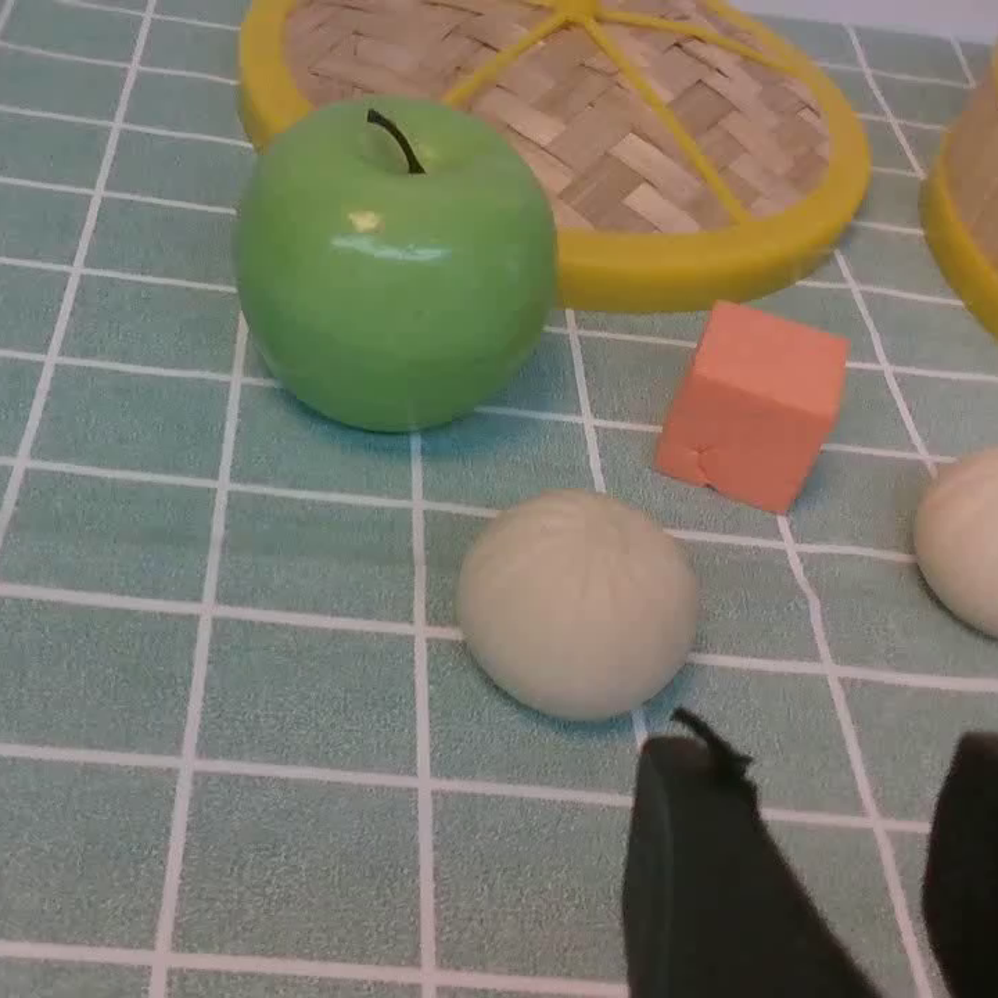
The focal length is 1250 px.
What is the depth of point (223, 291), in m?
0.356
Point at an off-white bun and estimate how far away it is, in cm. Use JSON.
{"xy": [578, 584], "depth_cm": 25.0}
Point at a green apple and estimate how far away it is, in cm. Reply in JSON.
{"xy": [392, 216], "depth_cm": 27.9}
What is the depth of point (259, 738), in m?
0.256
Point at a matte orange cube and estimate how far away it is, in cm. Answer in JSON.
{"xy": [757, 399], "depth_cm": 30.4}
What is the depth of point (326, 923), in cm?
23.1
